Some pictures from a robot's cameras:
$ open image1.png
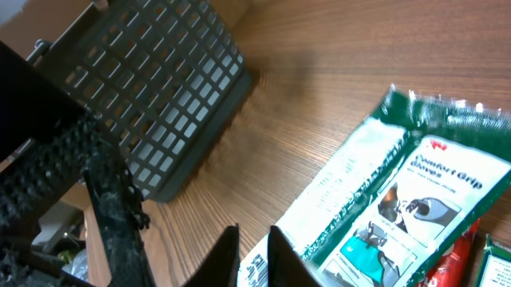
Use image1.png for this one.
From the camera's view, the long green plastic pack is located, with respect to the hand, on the right.
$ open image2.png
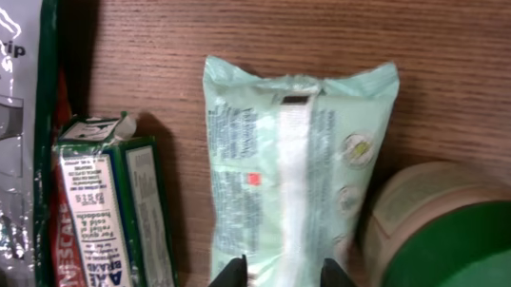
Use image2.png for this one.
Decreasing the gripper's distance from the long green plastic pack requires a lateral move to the left.
